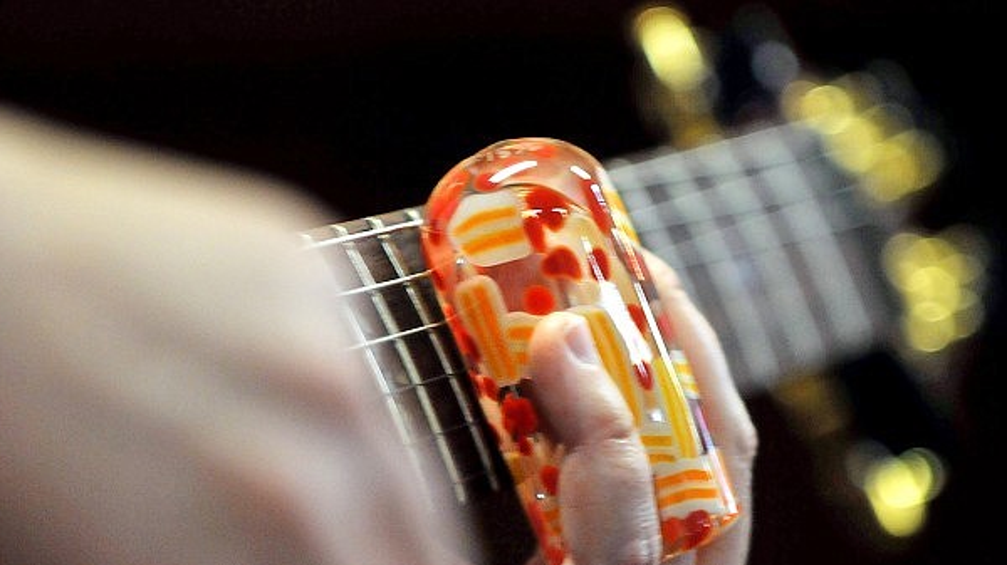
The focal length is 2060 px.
Does the fret wire seen at (415, 383) or pixel (225, 232) sit farther from the camera? Reply in plain English.
Probably the fret wire seen at (415, 383).
Pixel (188, 528) vs pixel (459, 471): is the first one nearer the camera? Yes or no?
yes
How far into the scene is pixel (420, 394), counting from the camera? Reply in plain English.
Looks like 34.8 centimetres.
Between pixel (225, 232) and the fret wire seen at (415, 383), how far is it? Reply in plain English.
I'd say 9.3 centimetres.
How long would a straight line from pixel (459, 471) to pixel (420, 394) be? Reply in plain English.
Approximately 1.6 centimetres.
